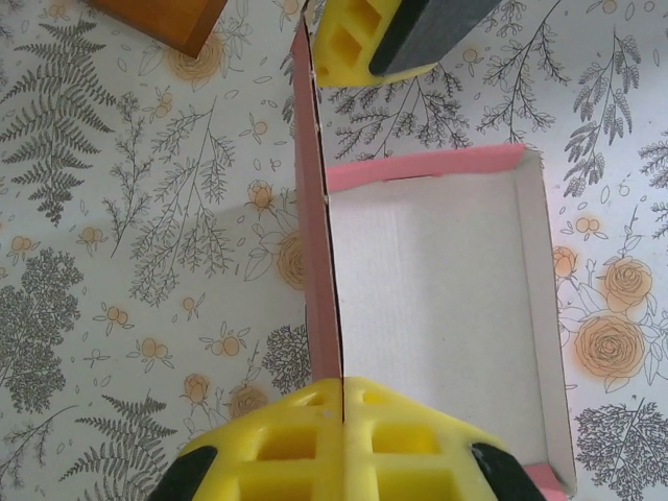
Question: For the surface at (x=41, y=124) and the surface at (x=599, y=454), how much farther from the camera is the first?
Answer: 68 mm farther.

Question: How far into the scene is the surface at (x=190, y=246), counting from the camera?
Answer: Approximately 286 mm.

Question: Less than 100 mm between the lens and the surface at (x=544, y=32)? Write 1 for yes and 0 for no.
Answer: 0

